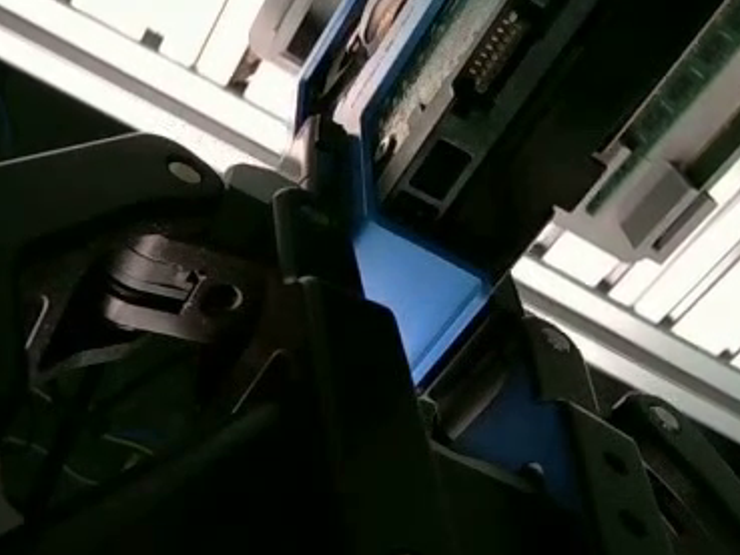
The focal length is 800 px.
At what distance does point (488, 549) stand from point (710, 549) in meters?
0.039

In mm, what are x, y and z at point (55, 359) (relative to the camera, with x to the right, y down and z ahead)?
(-39, 10, 96)

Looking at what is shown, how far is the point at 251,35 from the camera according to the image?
12.51 inches

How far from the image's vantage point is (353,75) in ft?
0.622

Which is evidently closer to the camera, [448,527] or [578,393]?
[448,527]

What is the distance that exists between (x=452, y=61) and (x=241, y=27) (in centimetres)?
21.7

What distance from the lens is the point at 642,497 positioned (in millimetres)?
95

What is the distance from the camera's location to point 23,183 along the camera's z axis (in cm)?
9.1

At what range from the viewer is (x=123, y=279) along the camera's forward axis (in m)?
0.103

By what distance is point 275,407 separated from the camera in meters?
0.090

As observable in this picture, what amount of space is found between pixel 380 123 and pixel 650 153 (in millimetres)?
199

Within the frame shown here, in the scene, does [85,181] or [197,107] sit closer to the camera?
[85,181]

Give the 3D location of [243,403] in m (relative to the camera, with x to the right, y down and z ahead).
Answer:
(-0.015, 0.015, 0.094)

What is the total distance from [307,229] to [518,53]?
0.131 ft

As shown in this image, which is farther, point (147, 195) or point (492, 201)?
point (492, 201)

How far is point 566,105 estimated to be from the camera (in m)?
0.117

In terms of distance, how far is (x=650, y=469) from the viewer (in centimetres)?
11.7

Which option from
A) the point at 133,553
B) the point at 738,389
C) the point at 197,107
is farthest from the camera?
the point at 738,389

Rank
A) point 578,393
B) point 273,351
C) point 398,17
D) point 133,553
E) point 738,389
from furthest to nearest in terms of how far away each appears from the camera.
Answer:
point 738,389 > point 398,17 > point 578,393 > point 273,351 > point 133,553

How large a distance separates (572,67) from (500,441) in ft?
0.178

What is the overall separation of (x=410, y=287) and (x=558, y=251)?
0.871 feet

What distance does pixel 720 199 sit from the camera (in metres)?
0.369

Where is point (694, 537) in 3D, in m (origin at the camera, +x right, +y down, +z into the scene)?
(0.043, 0.034, 0.108)
